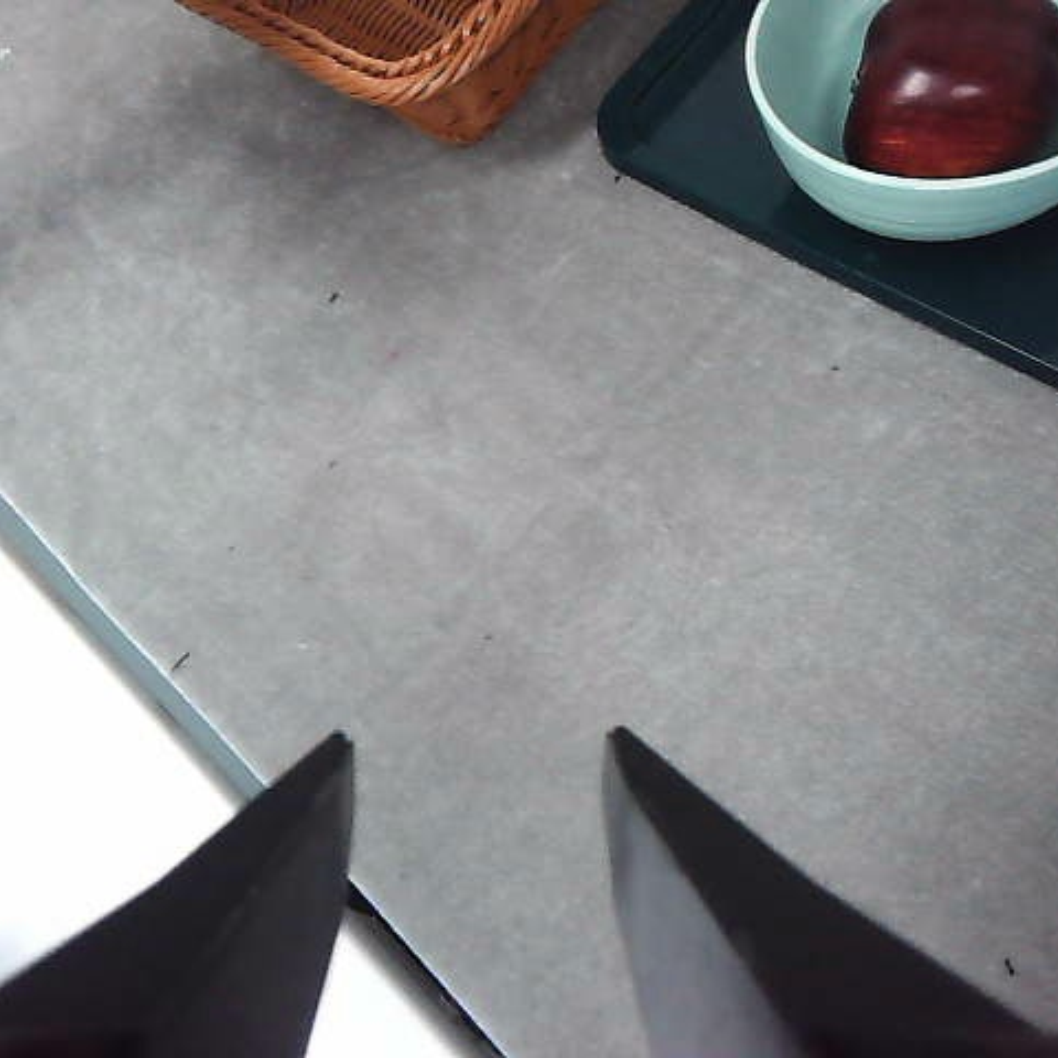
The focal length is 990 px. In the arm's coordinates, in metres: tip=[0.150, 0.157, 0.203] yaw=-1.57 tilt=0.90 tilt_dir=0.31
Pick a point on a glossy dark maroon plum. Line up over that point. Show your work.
Glossy dark maroon plum: at (957, 84)
Spot straight below the gripper: (702, 915)
Error right in the image ≈ 0.103 m
Error up in the image ≈ 0.221 m
Image right, in the arm's axes = (cos(yaw), sin(yaw)) = (cos(-1.57), sin(-1.57)) = (0.001, -1.000)
Image up, in the arm's axes = (-sin(yaw), cos(yaw)) = (1.000, 0.001)
Move = error right × image right + error up × image up = 0.103 × (0.001, -1.000) + 0.221 × (1.000, 0.001) = (0.221, -0.103) m
New position = tip + move = (0.150, 0.157) + (0.221, -0.103) = (0.371, 0.054) m
Distance to move = √(0.221² + (-0.103)²) = 0.244 m
Already lined up (within 0.02 m)? 0.244 ≥ 0.02, so no
